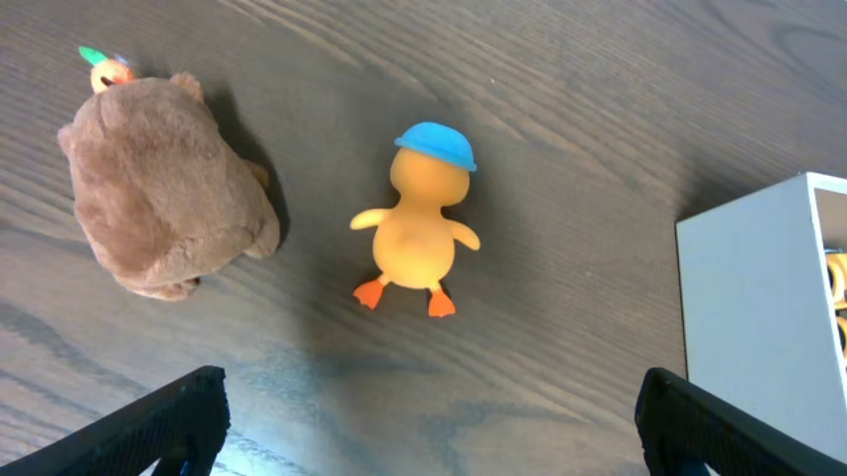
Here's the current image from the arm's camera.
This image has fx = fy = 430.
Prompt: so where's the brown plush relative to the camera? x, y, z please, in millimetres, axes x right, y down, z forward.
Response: (-112, -14, 189)

